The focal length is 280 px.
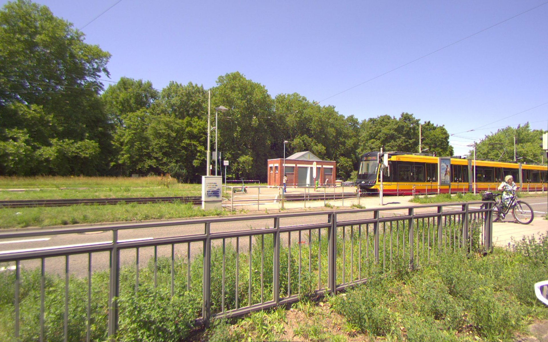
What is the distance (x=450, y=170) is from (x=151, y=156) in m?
46.8

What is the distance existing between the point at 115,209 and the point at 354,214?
9.10m

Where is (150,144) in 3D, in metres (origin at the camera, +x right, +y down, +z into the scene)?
(-20.82, -4.50, 46.47)

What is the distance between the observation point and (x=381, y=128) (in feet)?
199

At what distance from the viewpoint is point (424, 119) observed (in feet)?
253

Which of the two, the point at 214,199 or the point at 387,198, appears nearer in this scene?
the point at 214,199

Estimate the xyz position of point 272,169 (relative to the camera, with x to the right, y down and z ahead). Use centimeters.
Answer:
(-45, -44, 3386)

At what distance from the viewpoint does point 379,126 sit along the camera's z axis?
64.8 meters

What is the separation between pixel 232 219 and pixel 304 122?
2543 inches

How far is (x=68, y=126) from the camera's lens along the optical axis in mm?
38076

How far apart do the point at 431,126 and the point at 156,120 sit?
6873 cm

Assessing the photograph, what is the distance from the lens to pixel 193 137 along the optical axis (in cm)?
5105

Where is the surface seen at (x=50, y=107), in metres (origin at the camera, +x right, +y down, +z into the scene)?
(-28.83, -8.10, 35.88)

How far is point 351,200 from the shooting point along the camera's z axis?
55.1ft

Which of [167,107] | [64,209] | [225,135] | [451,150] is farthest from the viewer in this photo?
[451,150]

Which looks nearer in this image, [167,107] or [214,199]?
[214,199]

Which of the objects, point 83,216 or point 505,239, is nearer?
point 505,239

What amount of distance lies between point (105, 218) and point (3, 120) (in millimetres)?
37639

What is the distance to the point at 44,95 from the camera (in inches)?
1416

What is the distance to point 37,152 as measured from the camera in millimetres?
33640

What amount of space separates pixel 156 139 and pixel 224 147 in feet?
40.3

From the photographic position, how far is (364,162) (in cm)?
2307

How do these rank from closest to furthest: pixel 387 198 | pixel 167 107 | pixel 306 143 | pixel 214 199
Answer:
pixel 214 199 → pixel 387 198 → pixel 167 107 → pixel 306 143
